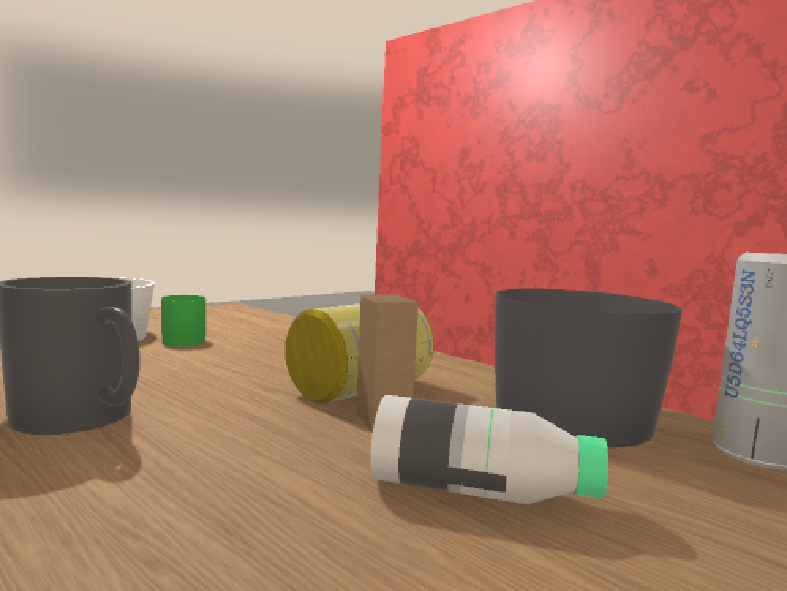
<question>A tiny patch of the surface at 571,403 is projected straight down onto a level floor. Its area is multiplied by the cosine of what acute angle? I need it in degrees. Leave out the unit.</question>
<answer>84</answer>
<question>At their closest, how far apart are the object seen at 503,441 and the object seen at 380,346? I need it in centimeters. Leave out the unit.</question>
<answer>4.0</answer>
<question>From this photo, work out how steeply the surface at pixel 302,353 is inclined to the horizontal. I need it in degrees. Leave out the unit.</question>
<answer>90</answer>
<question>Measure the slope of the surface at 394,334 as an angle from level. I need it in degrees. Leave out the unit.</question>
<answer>90</answer>
